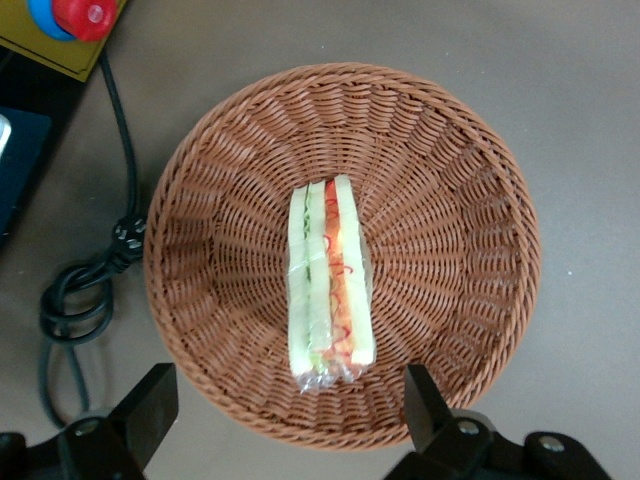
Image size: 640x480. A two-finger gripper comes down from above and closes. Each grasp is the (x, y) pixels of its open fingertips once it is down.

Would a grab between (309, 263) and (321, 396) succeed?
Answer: Yes

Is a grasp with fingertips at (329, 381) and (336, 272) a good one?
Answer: No

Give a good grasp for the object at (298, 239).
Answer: [[278, 341], [388, 315]]

